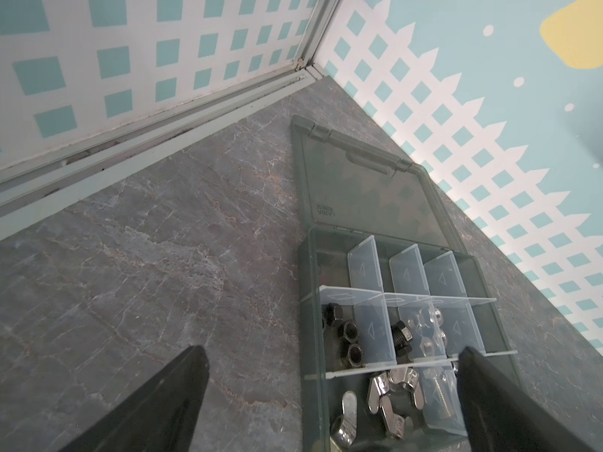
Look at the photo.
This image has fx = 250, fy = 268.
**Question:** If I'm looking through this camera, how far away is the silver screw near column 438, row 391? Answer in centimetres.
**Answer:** 26cm or so.

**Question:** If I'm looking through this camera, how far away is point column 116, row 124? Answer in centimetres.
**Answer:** 33cm or so.

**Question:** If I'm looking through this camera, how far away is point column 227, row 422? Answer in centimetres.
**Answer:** 21cm or so.

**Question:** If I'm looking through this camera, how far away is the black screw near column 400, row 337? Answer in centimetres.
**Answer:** 28cm or so.

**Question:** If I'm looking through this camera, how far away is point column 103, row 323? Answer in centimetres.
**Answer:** 21cm or so.

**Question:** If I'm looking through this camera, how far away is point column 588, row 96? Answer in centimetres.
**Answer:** 35cm or so.

